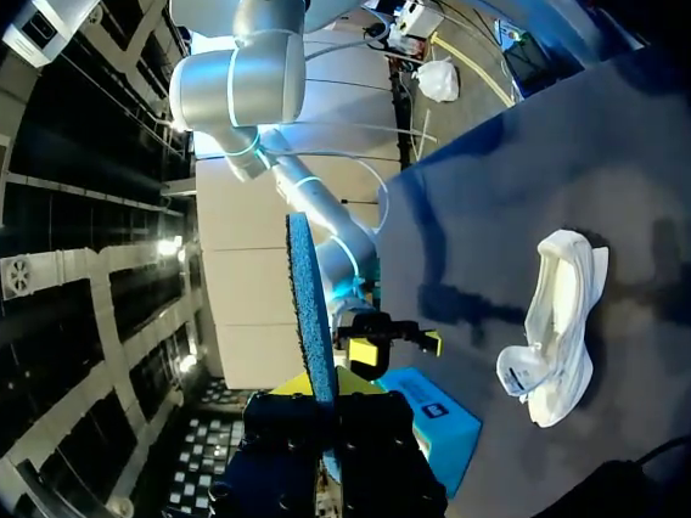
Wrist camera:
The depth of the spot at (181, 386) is 18.8 ft.
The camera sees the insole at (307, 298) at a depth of 0.3 ft.
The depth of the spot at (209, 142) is 5.3 ft.
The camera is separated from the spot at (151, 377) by 14.3 ft.
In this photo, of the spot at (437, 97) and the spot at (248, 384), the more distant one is the spot at (248, 384).
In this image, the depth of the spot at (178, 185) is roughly 17.3 ft.
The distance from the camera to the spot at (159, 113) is 14.4 ft.
